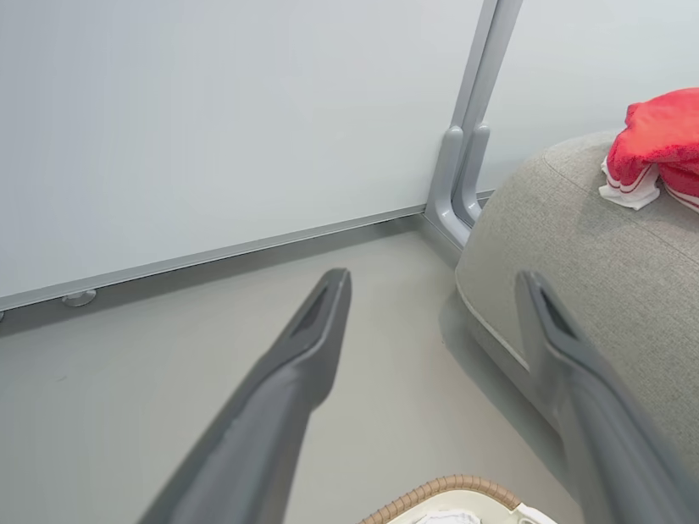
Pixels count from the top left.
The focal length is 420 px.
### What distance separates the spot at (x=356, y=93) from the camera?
approximately 52.9 centimeters

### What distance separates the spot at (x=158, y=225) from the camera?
approximately 52.0 centimeters

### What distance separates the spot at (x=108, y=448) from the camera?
approximately 44.8 centimeters

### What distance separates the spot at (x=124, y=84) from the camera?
approximately 40.9 centimeters

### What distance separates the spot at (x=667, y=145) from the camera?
approximately 29.1 centimeters

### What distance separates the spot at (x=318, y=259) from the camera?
approximately 69.1 centimeters

